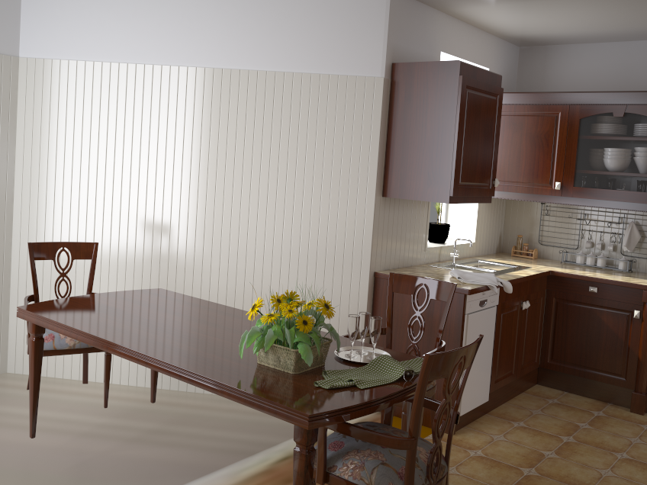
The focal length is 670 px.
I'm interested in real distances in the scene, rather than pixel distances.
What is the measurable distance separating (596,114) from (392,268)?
1.76 m

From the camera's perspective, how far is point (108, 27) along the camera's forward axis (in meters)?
3.96

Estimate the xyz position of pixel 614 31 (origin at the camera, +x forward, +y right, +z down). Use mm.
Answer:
(4466, 1957, -1418)

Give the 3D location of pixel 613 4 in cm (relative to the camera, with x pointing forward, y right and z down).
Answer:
(379, 166, -136)

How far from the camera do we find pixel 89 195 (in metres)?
4.07

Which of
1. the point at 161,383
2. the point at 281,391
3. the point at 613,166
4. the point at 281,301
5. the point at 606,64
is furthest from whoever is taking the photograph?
the point at 606,64

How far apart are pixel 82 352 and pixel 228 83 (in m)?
1.72

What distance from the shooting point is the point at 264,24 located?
386cm

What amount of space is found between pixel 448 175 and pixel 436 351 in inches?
46.9

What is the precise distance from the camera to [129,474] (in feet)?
10.0

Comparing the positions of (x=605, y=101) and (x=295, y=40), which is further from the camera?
(x=605, y=101)

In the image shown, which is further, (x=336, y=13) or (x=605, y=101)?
(x=605, y=101)

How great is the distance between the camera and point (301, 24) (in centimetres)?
384

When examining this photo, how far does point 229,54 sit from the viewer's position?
12.8 ft

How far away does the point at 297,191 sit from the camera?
3937 millimetres

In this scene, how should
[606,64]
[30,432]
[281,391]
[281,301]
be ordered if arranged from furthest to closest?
[606,64] → [30,432] → [281,301] → [281,391]

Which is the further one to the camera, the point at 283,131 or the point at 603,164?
the point at 603,164

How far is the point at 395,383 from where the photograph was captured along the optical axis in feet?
7.05

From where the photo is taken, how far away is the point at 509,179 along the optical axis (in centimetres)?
487

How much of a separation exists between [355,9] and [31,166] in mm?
2165

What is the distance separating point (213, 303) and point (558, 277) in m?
2.56

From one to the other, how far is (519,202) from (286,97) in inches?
91.6

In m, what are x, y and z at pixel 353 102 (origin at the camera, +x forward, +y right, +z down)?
(3.84, 0.17, -0.81)
